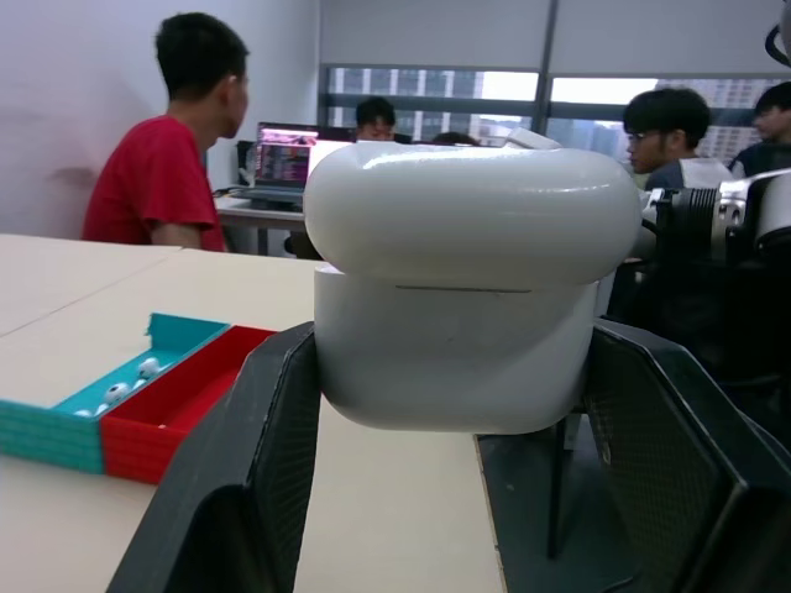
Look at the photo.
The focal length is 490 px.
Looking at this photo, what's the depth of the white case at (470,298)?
8.3 centimetres
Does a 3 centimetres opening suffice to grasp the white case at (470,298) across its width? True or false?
false
